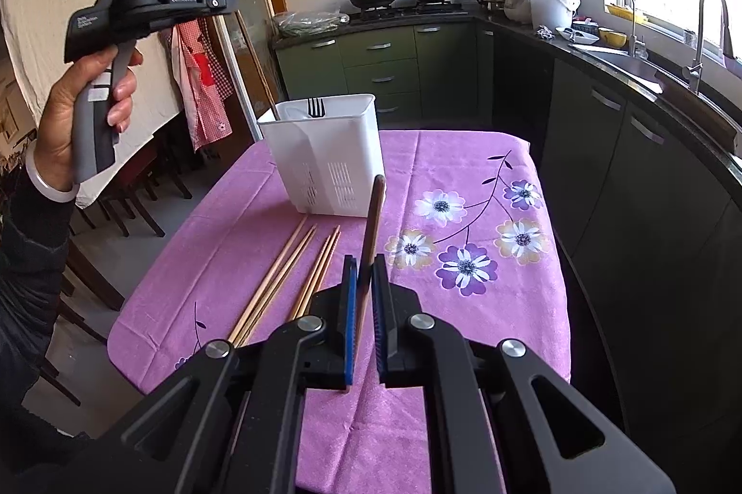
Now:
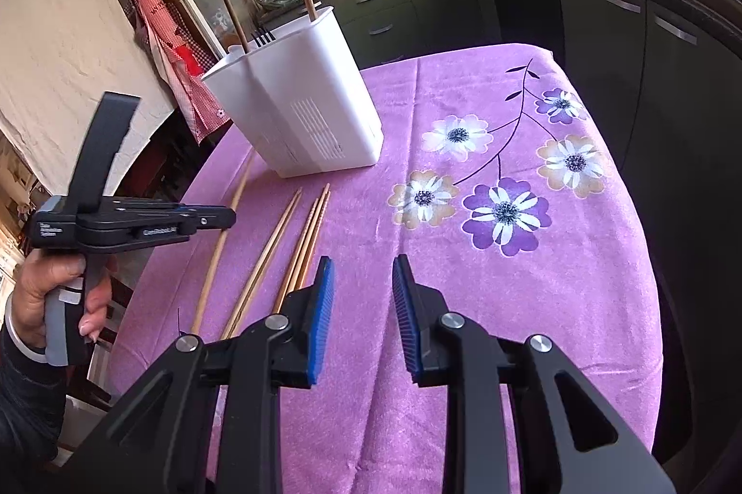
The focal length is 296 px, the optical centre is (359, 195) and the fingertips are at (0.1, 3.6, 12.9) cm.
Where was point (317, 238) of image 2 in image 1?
[329, 265]
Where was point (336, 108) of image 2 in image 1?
[361, 175]
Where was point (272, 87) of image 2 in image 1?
[317, 147]
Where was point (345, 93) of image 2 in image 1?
[371, 166]
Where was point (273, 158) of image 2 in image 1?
[297, 196]
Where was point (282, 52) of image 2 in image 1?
[334, 127]
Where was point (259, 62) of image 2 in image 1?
[313, 128]
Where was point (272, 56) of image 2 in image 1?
[326, 127]
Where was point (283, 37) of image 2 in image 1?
[338, 117]
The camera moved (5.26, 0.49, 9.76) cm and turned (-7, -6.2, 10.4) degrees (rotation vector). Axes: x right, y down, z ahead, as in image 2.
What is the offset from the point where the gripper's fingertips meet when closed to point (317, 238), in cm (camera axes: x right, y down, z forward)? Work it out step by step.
In image 1: (329, 265)
Lens distortion: small
With the camera's turn undone = (329, 265) rotated by (7, 6.2, -10.4) degrees = (371, 229)
Parallax in x = 371 - 317 = 54 px
Pixels from centre = 371 - 359 = 12 px
Depth = (focal length * move right - pixels from centre * move ahead) / parallax = (296 * 5.26 - 12 * 9.76) / 54 = (1556.96 - 117.12) / 54 = 1439.84 / 54 = 26.7 cm
Right of the camera = (x - centre x) * depth / focal length = (317 - 359) * 26.7 / 296 = -3.8 cm
Down from the camera = (y - centre y) * depth / focal length = (238 - 195) * 26.7 / 296 = 3.9 cm
Offset = (right, down, depth) - fingertips = (-3.8, 3.9, 26.7) - (0.1, 3.6, 12.9) = (-3.9, 0.3, 13.8) cm
Is that point where the fingertips would close? no
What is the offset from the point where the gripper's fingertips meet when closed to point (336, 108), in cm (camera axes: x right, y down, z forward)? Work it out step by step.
In image 1: (361, 175)
Lens distortion: small
With the camera's turn undone = (361, 175) rotated by (7, 6.2, -10.4) degrees = (386, 135)
Parallax in x = 386 - 336 = 50 px
Pixels from centre = 386 - 359 = 27 px
Depth = (focal length * move right - pixels from centre * move ahead) / parallax = (296 * 5.26 - 27 * 9.76) / 50 = (1556.96 - 263.52) / 50 = 1293.44 / 50 = 25.9 cm
Right of the camera ~ -2.1 cm
Down from the camera ~ -7.9 cm
Offset = (right, down, depth) - fingertips = (-2.1, -7.9, 25.9) - (0.1, 3.6, 12.9) = (-2.2, -11.5, 13.0) cm
Is that point where the fingertips would close? no
